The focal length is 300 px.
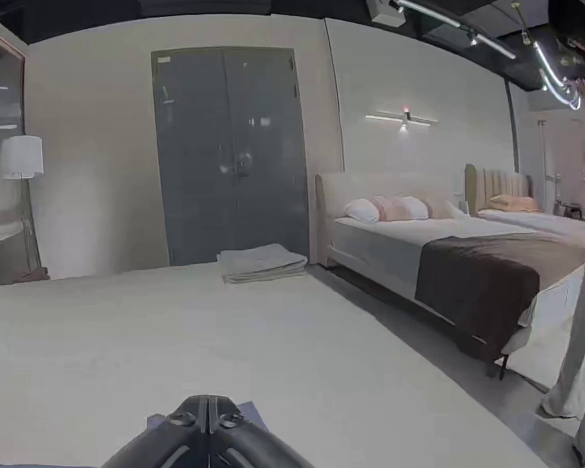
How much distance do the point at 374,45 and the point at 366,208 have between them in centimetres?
211.7

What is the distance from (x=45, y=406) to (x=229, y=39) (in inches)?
129.09

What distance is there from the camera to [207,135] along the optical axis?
268.4cm

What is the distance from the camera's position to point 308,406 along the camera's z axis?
39.7 cm

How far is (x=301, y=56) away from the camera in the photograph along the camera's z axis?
2.91 metres

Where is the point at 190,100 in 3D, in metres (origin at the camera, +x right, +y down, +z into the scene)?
(-0.908, -1.315, 2.586)

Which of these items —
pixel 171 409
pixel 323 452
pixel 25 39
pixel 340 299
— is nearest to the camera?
pixel 323 452

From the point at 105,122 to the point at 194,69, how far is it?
100.9cm

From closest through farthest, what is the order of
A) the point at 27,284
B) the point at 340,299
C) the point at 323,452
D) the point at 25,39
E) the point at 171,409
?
1. the point at 323,452
2. the point at 171,409
3. the point at 340,299
4. the point at 27,284
5. the point at 25,39

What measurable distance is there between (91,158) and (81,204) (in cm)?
45.6

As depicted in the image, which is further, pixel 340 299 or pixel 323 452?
pixel 340 299

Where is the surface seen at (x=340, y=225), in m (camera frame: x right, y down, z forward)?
(0.444, -0.081, 2.771)

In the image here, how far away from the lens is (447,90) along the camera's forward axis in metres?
3.59

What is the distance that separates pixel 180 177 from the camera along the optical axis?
263.7cm

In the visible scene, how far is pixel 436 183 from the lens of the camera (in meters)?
3.41

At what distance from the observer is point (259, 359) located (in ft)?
1.72

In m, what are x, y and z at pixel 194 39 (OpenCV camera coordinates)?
(-0.844, -2.007, 2.515)

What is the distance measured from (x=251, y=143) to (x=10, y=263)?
8.178 feet

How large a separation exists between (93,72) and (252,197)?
2074 millimetres

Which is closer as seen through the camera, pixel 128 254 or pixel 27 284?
pixel 27 284

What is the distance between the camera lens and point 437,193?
3.30m

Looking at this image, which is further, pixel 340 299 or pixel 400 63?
pixel 400 63

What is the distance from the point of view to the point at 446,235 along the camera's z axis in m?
1.88
